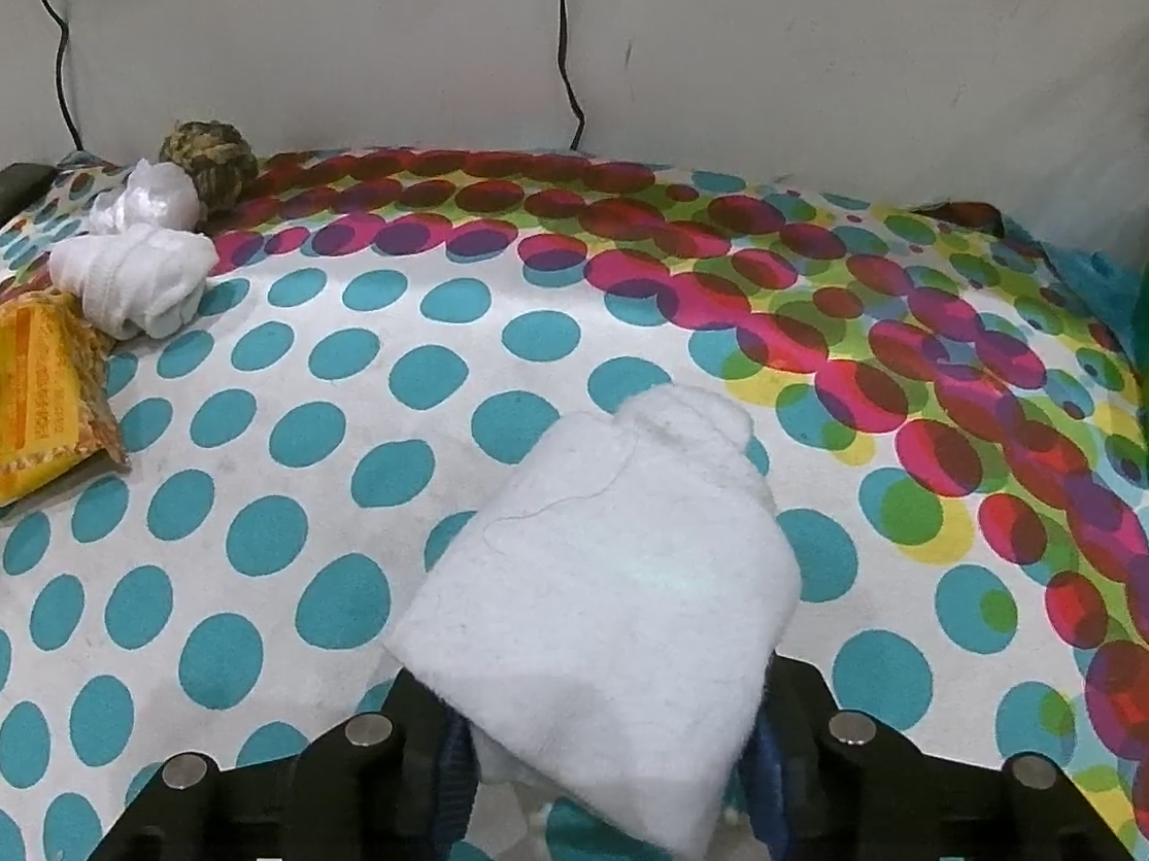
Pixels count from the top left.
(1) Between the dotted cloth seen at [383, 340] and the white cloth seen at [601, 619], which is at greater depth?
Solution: The dotted cloth
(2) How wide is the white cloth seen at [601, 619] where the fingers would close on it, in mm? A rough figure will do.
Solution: Around 48 millimeters
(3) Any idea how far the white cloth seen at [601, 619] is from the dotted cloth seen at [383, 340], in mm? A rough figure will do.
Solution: Around 143 millimeters
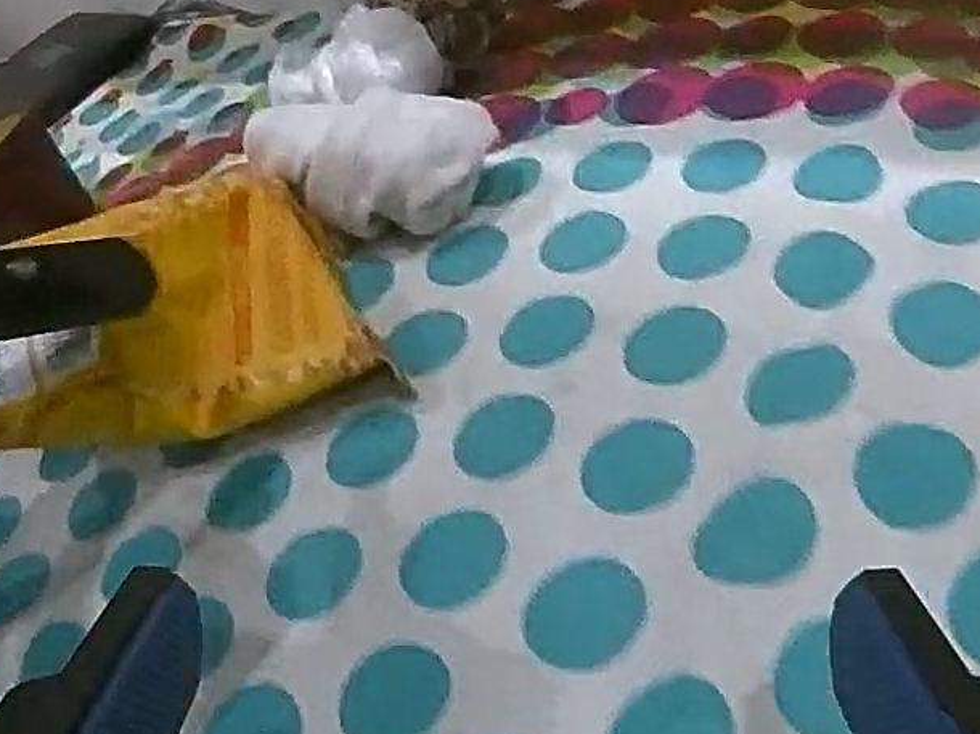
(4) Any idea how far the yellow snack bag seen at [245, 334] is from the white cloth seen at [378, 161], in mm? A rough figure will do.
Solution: Around 65 millimeters
